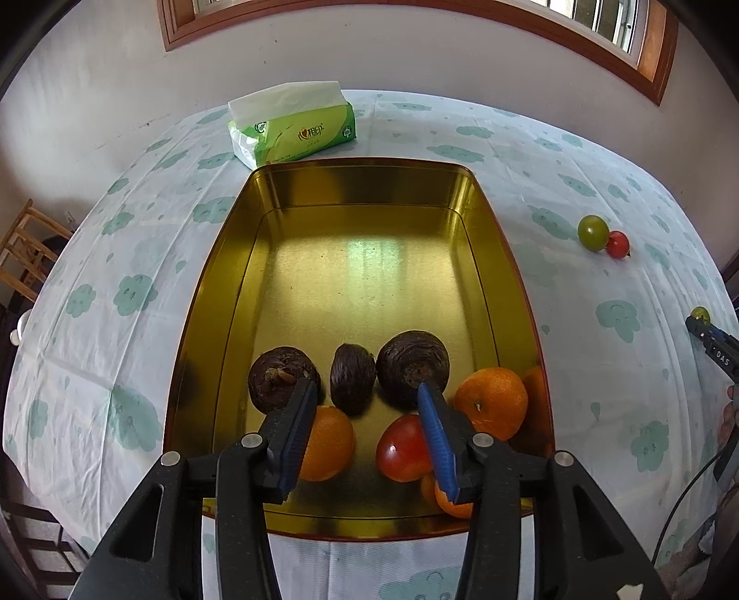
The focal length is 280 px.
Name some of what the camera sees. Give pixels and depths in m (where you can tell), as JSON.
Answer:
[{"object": "red tomato", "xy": [404, 447], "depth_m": 0.118}, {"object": "tin", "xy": [369, 194], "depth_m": 0.227}, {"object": "chair", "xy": [23, 249]}]

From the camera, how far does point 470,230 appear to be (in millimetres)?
212

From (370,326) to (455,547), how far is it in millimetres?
146

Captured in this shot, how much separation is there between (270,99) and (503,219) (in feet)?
0.885

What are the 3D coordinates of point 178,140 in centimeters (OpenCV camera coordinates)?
(-35.2, -32.3, 37.0)

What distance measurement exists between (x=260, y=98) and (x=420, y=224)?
0.220m

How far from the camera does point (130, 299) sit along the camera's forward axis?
0.630ft

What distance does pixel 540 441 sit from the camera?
10.5 centimetres

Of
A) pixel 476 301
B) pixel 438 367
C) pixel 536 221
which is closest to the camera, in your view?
pixel 438 367

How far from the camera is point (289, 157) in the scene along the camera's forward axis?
0.889ft

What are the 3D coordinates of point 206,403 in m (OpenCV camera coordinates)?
(-0.092, 0.051, 0.138)

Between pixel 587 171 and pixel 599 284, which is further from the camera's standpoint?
pixel 587 171

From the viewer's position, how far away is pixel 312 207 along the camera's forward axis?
9.29 inches

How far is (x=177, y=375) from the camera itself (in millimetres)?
112

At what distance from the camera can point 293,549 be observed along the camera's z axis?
0.111 m

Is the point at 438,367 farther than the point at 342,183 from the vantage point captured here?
No

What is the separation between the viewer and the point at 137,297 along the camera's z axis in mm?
193

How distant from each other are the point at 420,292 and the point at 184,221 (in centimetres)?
24.5
